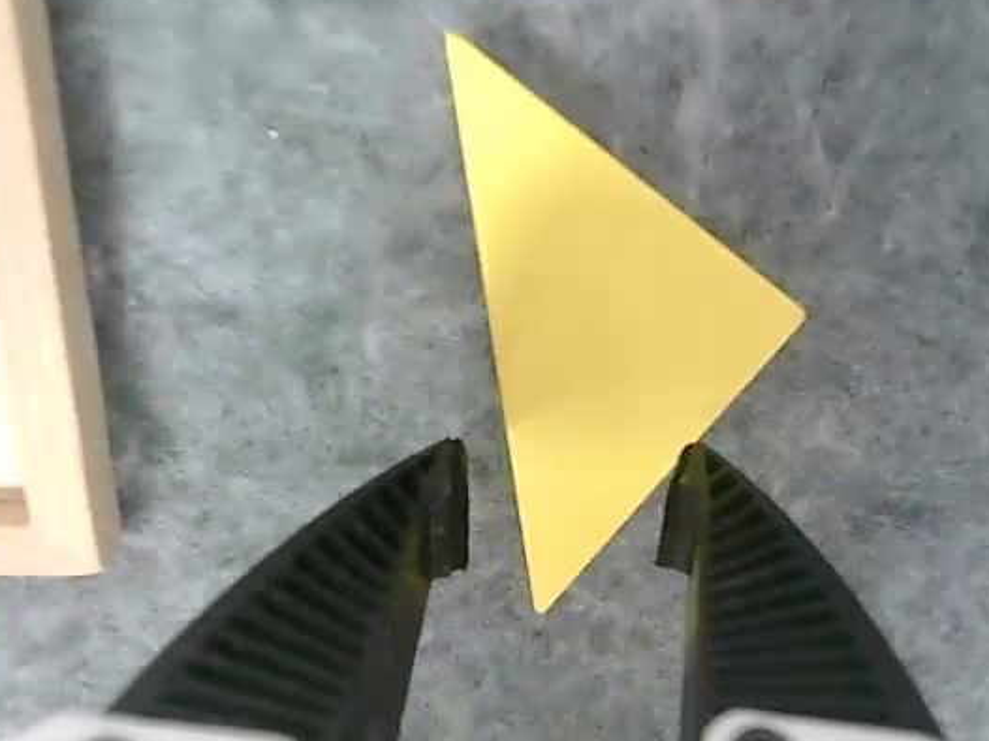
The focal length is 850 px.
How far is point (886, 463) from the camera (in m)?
0.151
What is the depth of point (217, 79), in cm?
13.0
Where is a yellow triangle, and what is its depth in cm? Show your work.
Pixel: (634, 326)
Edge pixels: (489, 323), (763, 280)
Apparent size = √((763 − 489)² + (323 − 280)²) = 277 px
Real size ≈ 4.5 cm
Depth = focal length × real size / apparent size = 850 × 4.5 / 277 = 13.8 cm
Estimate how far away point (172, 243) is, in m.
0.137
